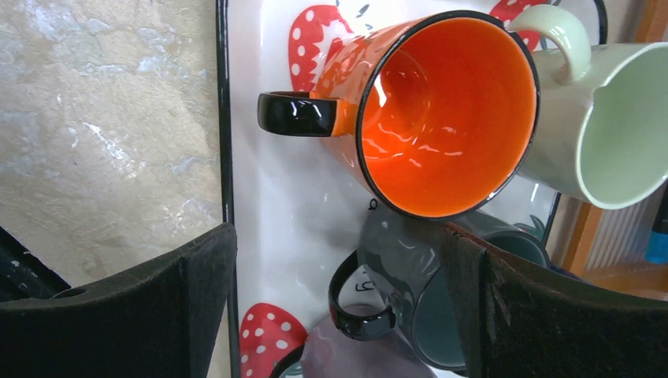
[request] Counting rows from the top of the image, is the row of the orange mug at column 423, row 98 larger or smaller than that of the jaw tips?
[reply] smaller
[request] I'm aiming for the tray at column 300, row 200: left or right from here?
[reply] left
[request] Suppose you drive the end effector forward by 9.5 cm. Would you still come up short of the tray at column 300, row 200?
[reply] no
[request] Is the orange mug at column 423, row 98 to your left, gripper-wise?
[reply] no
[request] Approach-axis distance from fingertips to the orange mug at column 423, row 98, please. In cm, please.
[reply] 9.4 cm
